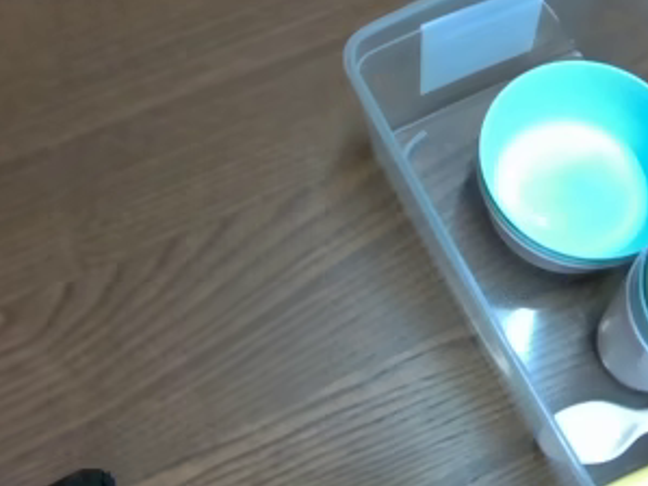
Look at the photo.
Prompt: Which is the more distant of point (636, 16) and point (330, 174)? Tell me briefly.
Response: Point (330, 174), I'd say.

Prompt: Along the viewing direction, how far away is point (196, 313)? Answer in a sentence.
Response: Point (196, 313) sits about 42.5 cm away.

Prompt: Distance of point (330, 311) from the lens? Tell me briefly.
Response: Around 41.6 cm.

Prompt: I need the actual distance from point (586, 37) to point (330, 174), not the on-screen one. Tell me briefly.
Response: Estimated: 18.8 cm.

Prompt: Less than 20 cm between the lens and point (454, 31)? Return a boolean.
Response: False

